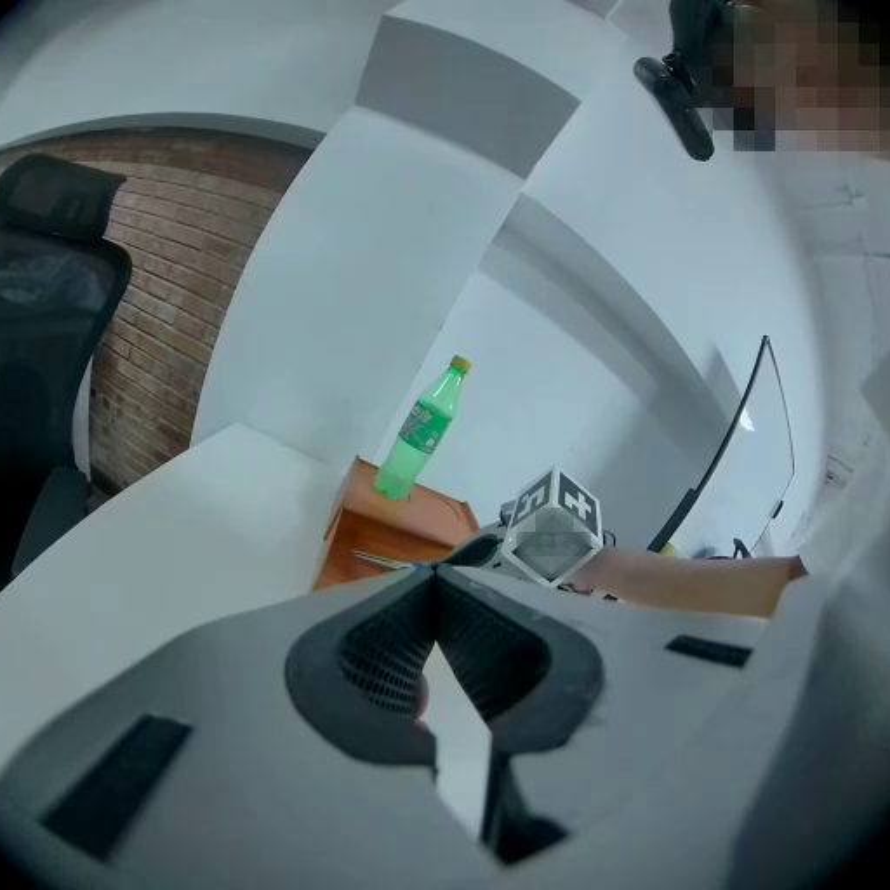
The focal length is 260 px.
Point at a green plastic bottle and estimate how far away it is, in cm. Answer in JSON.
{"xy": [430, 418], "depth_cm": 36.5}
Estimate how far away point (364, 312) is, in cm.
45.1
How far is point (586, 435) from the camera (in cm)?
78.4
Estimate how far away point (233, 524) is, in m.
0.278
